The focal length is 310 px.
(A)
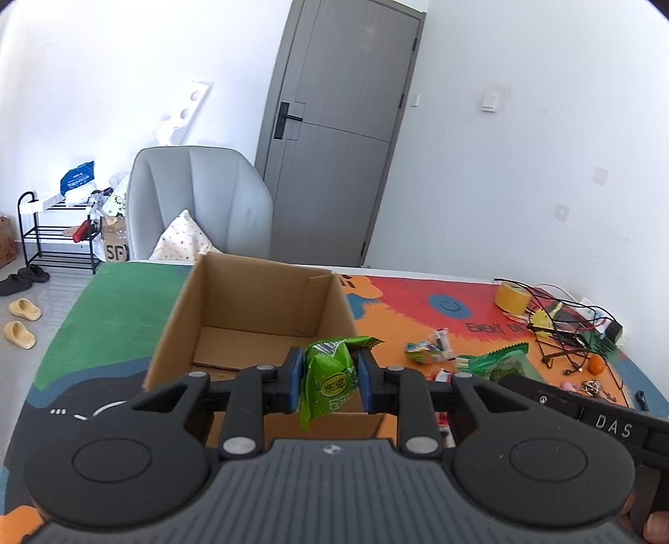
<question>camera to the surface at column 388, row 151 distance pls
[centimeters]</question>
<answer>The surface at column 388, row 151 sits about 192.1 centimetres away.</answer>
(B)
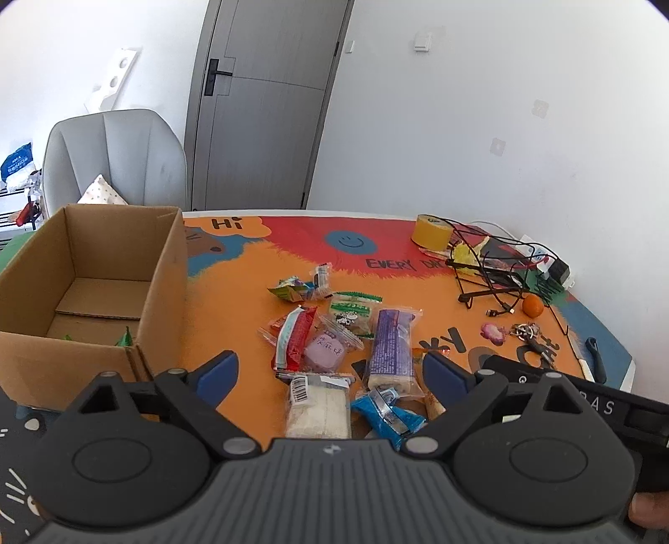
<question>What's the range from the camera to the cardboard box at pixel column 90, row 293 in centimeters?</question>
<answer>Roughly 27.8 centimetres.</answer>
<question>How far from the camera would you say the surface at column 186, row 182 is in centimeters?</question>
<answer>83.8 centimetres from the camera.</answer>
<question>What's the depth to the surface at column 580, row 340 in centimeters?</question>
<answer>Approximately 44.4 centimetres.</answer>
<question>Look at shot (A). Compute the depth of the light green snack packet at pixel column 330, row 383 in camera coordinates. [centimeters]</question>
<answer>Around 12.3 centimetres.</answer>
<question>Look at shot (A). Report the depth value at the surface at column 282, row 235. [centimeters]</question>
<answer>Approximately 201.2 centimetres.</answer>
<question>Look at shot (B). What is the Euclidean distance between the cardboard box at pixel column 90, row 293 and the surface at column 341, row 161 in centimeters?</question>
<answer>Roughly 160.5 centimetres.</answer>
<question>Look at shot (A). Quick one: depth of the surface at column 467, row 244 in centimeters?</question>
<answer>It's 127.4 centimetres away.</answer>
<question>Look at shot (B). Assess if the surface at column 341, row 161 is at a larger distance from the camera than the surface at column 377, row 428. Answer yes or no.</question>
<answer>yes</answer>
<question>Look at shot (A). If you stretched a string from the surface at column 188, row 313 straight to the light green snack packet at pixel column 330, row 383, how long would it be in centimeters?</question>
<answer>That's roughly 19.0 centimetres.</answer>
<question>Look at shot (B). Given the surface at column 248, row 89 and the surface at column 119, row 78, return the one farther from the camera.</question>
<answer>The surface at column 248, row 89 is further.</answer>
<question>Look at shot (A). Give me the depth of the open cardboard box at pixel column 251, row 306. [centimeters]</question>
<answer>That's 34.8 centimetres.</answer>
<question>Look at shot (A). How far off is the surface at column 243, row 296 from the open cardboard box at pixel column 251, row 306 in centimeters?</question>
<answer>It's about 1.5 centimetres.</answer>
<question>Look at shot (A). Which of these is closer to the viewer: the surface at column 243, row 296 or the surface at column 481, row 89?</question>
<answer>The surface at column 243, row 296 is closest.</answer>
